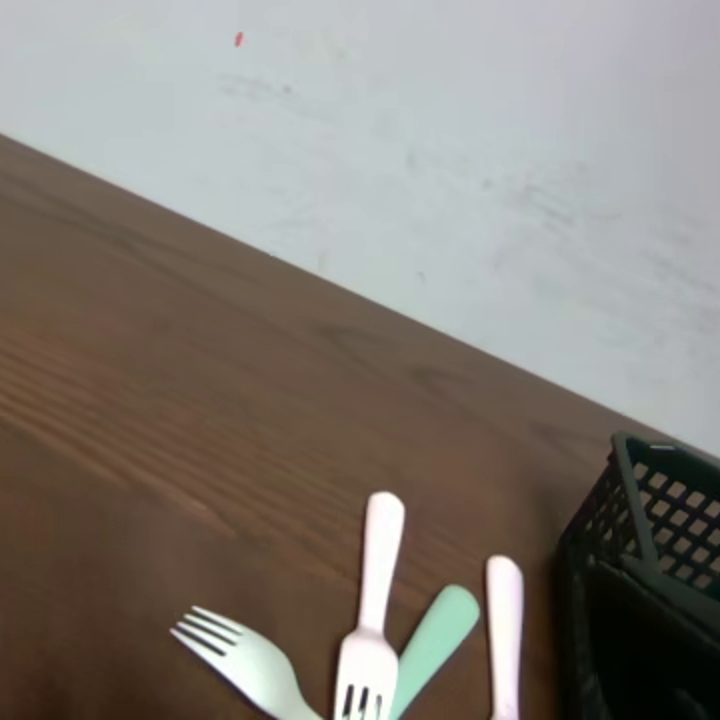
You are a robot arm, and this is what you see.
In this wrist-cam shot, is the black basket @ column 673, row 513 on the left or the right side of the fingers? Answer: right
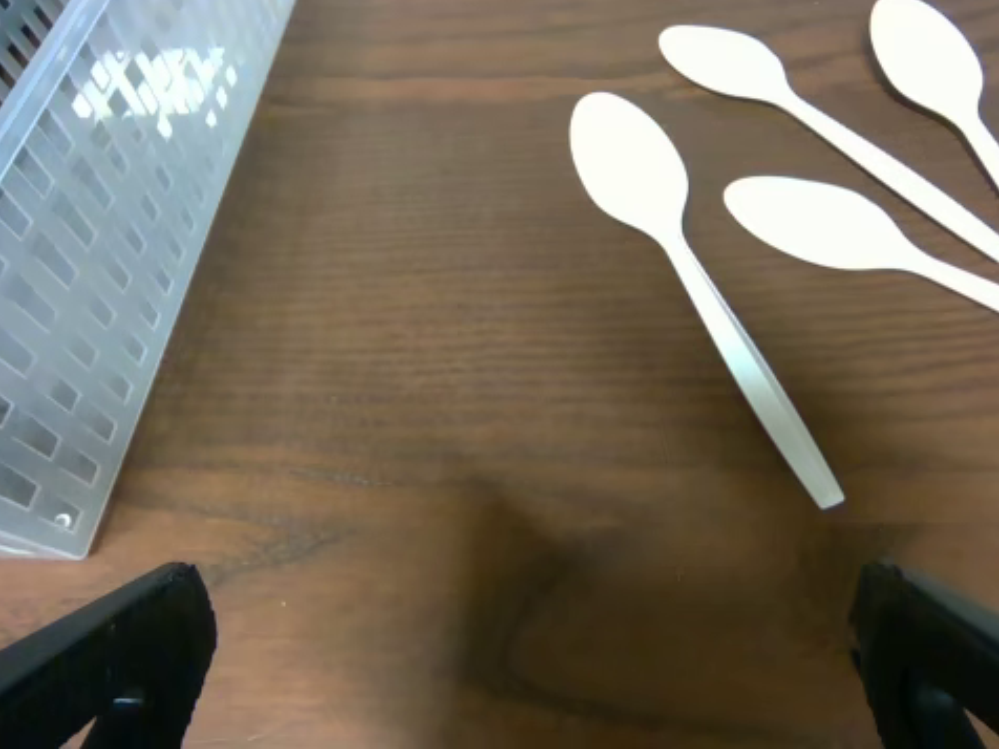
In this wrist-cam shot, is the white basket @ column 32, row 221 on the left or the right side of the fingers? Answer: left
